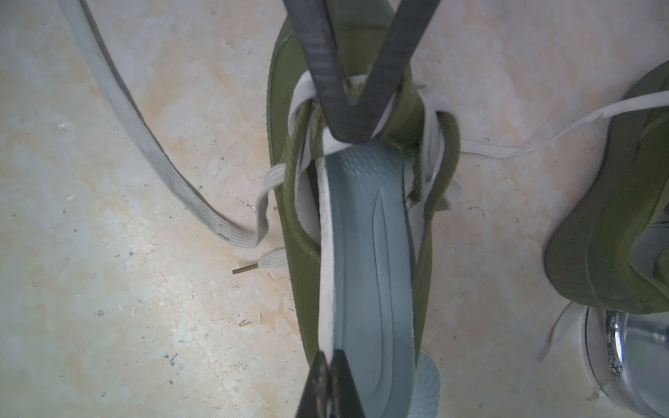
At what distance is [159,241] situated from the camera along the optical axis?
15.8 centimetres

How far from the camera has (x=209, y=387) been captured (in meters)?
0.162

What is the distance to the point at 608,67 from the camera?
0.241 meters

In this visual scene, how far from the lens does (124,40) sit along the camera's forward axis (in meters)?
0.158

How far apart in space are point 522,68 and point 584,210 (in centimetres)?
13.3

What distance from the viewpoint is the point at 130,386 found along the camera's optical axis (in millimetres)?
153

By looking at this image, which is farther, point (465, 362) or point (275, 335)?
point (465, 362)

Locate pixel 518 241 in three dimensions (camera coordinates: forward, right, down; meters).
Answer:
(0.214, 0.171, 0.018)

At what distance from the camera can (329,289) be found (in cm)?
10.2

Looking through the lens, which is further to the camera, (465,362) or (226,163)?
(465,362)

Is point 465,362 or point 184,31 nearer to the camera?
point 184,31

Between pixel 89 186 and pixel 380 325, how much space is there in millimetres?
197

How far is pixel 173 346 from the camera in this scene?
0.519 feet

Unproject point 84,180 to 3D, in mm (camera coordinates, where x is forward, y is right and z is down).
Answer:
(151, -159, -24)

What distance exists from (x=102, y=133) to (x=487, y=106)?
0.987 ft

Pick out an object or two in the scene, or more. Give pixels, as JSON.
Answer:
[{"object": "shoe", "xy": [306, 289]}, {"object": "insole", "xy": [369, 261]}]

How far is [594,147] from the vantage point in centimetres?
23.4

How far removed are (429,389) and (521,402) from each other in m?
0.096
